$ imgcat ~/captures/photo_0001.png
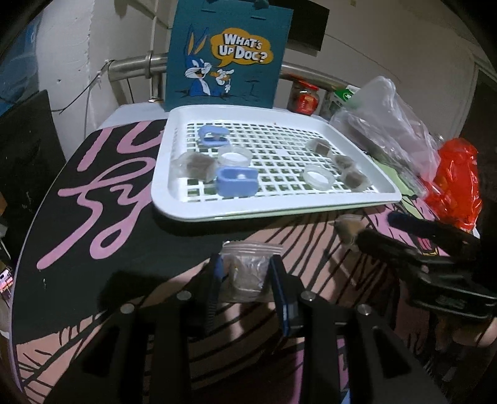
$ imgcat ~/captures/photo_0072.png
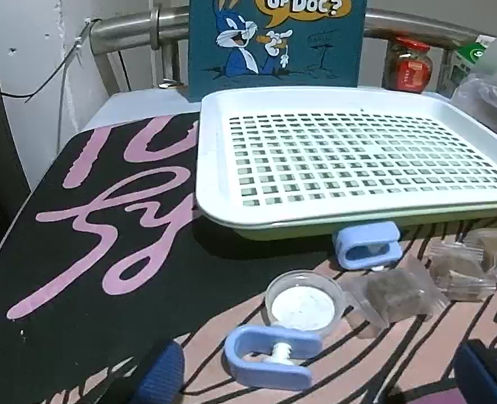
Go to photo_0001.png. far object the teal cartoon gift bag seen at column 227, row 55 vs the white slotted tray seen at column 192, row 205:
the teal cartoon gift bag
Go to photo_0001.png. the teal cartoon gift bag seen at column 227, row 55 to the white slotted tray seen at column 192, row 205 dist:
38.4 centimetres
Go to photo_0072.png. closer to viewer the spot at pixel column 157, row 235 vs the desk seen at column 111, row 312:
the desk seen at column 111, row 312
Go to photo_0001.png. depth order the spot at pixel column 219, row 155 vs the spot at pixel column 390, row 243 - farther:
the spot at pixel column 219, row 155
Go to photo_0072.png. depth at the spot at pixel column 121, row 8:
64.5 centimetres
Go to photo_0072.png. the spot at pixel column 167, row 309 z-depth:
18.0 centimetres
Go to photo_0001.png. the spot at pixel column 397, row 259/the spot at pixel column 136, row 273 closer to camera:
the spot at pixel column 397, row 259
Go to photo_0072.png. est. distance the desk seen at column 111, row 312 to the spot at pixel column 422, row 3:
192.6 centimetres
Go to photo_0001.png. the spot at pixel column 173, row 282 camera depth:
12.5 centimetres
